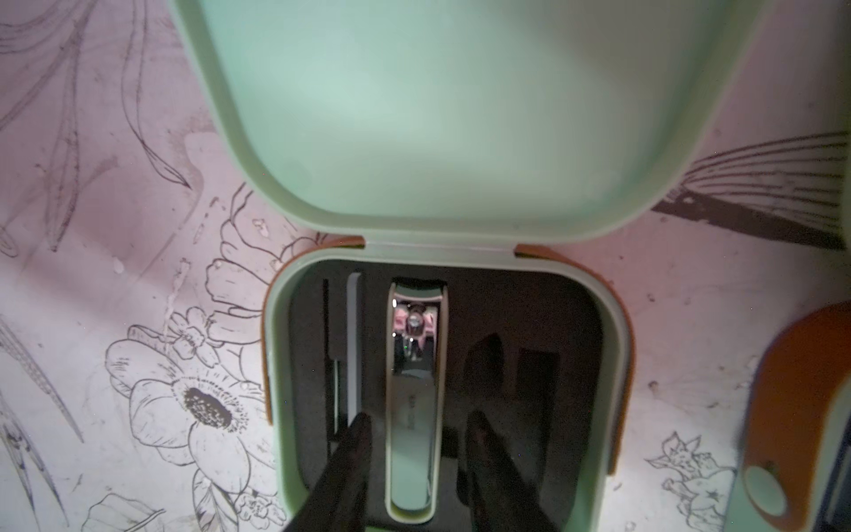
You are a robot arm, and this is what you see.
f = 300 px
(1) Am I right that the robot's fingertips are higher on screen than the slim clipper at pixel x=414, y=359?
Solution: No.
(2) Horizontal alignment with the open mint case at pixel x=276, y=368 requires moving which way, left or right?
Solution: Left.
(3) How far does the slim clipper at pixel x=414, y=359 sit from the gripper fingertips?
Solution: Around 2 cm.
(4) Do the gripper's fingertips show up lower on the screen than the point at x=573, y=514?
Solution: No.
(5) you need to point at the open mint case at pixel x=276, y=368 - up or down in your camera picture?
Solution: Up.
